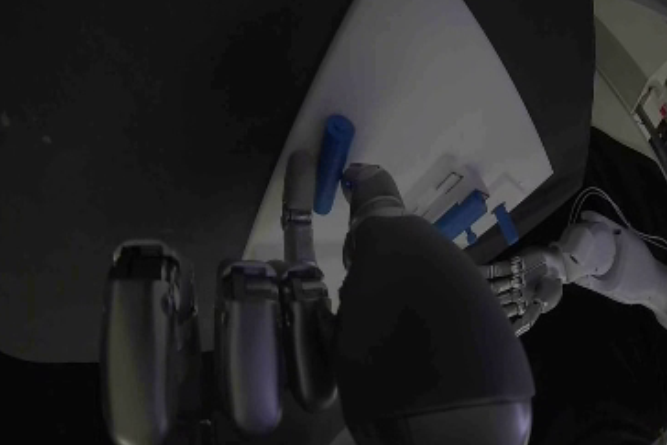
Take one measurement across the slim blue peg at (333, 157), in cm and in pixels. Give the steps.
Actual span ≈ 5.0 cm
Edges: (322, 215), (341, 116)
Apparent span = √((341 − 322)² + (215 − 116)²) = 101 px
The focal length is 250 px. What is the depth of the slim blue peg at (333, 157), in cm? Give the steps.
Depth = focal length × actual span / apparent span = 250 × 5.0 / 101 = 12.4 cm
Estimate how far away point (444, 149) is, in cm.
16.1
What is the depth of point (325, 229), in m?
0.189
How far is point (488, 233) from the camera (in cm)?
42.4
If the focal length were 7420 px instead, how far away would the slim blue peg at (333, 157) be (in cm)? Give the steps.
Depth = focal length × actual span / apparent span = 7420 × 5.0 / 101 = 367.3 cm
